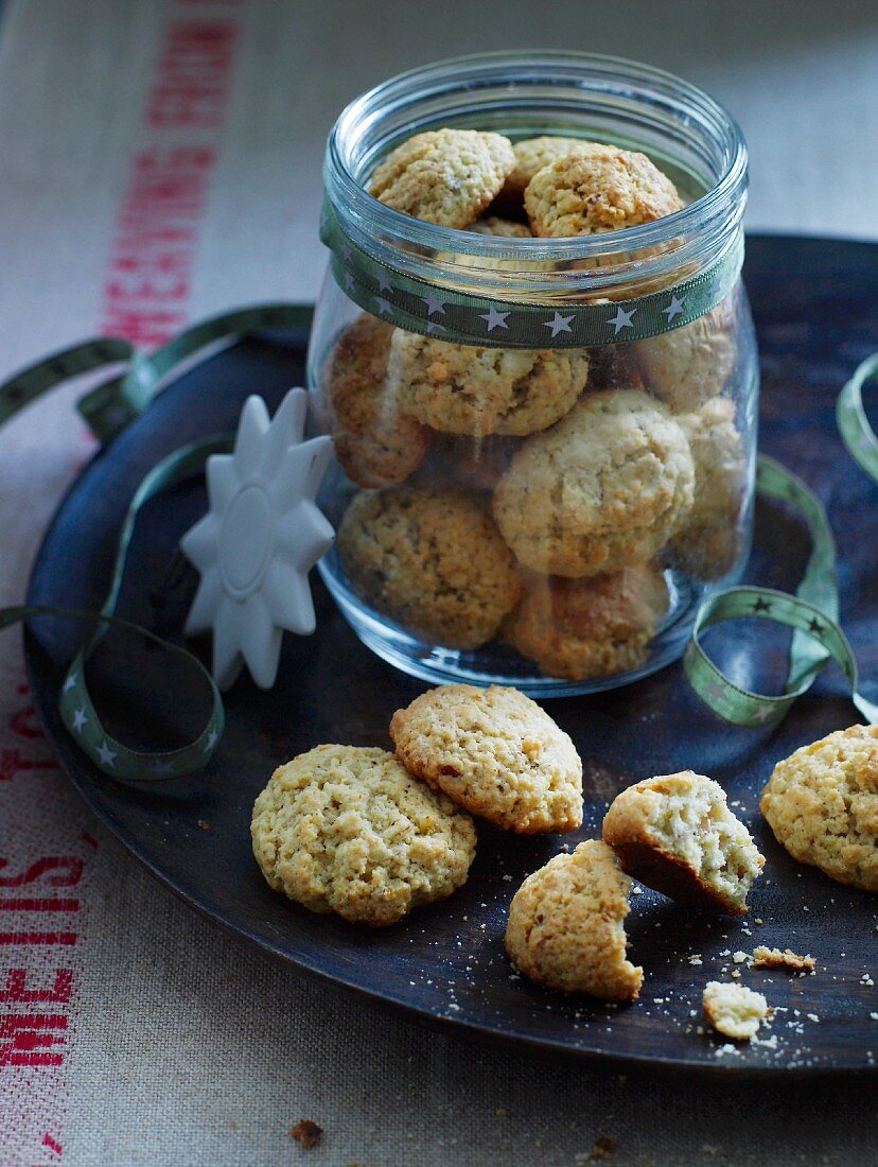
Would a ruler show the broken cookie half at pixel (685,841) as wider than 1.5 cm? Answer yes or no. yes
Which spans more at its longest, the glass jar at pixel (537,388) or the white ceramic star ornament at pixel (259,540)? the glass jar
Measure how far the white ceramic star ornament at pixel (259,540) and the pale cookie at pixel (358,835) are from each other. (Unit: centimetres) about 9.0 cm
Find the real distance, not the image one, between the glass jar at pixel (537,388) and the broken cookie half at pixel (685,841). (Unit: centimetres) about 10.4 cm
The white ceramic star ornament at pixel (259,540) or the broken cookie half at pixel (685,841): which one is farther away from the camera? the white ceramic star ornament
What does the pale cookie at pixel (358,835) measure across, in centimetres? about 4.8 cm
